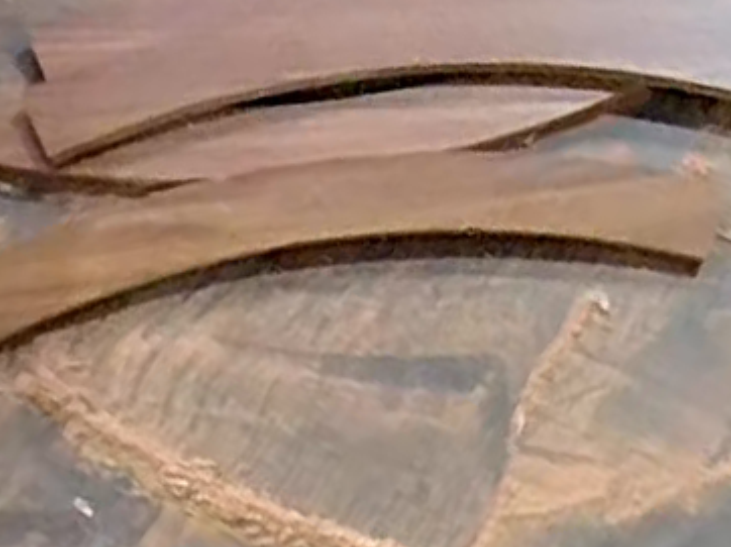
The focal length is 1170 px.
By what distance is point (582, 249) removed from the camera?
659 millimetres

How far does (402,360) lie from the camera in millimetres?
648

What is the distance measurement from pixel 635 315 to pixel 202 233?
0.246m

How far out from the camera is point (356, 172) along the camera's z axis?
0.670 metres

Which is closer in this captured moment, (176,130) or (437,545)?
(437,545)

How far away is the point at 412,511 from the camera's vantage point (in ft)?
2.032

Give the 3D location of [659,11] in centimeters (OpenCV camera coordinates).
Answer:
(17.5, -15.6, 69.1)

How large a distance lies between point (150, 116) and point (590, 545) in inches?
13.57

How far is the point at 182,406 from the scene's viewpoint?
643 millimetres

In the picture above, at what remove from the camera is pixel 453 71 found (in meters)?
0.685

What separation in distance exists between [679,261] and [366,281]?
17.7 cm

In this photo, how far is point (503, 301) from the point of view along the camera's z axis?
2.141 feet

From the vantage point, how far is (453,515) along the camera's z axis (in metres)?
0.617

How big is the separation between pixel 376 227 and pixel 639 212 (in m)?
0.149

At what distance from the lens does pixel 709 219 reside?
657mm

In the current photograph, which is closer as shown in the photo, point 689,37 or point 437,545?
point 437,545

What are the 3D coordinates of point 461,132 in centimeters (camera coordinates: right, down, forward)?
(5.6, -8.2, 67.7)

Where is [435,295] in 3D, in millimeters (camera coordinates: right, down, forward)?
(39, 12, 656)

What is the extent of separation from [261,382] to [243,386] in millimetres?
10
